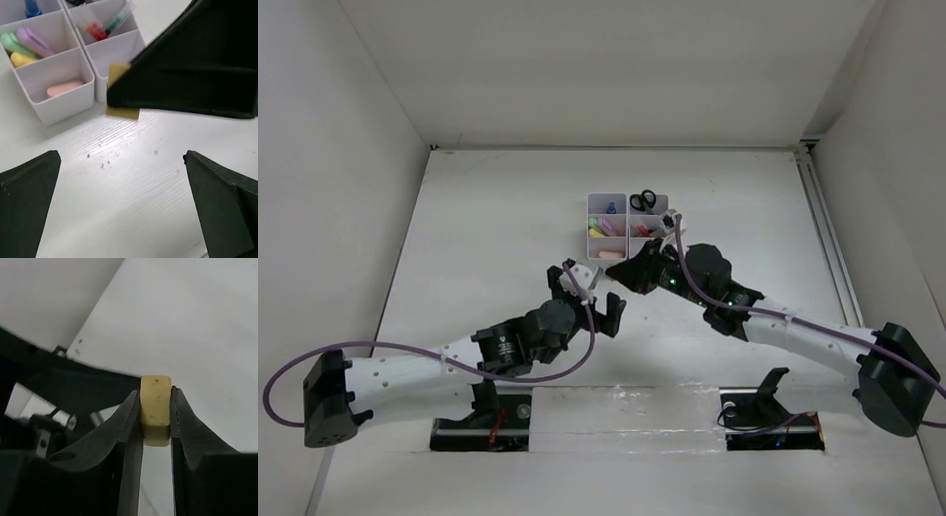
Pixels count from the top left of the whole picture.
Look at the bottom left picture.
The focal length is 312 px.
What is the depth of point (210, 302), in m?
0.45
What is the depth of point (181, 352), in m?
0.45
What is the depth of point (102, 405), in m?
0.22
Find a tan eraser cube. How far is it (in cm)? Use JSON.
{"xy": [156, 404], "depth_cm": 12.9}
